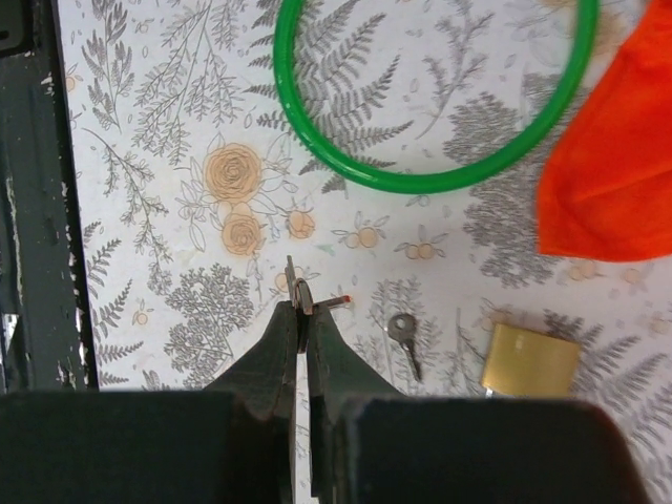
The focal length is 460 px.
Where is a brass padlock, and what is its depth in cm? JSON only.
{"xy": [530, 361], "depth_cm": 25.6}
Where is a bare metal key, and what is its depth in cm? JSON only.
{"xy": [404, 338], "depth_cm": 28.3}
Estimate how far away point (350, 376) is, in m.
0.086
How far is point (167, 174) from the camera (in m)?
0.307
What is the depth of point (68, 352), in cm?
31.6
